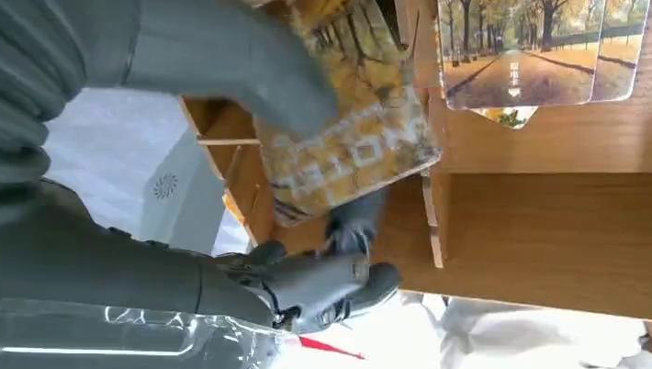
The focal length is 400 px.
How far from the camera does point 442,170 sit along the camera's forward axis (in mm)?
159

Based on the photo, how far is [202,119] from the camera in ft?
0.50

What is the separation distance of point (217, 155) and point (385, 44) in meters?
0.09

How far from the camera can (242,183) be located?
18.0 cm

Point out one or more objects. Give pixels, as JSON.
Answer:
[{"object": "yellow autumn-print card", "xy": [352, 131]}]

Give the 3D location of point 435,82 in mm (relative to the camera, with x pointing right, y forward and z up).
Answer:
(37, 136, 35)

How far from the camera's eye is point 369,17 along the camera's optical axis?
10.5cm

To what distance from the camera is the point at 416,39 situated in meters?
0.11

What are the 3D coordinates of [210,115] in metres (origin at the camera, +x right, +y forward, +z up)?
(-0.046, 0.157, 0.028)

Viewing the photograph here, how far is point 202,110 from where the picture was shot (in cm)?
15.3

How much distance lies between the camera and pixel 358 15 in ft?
0.35

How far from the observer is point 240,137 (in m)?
0.15
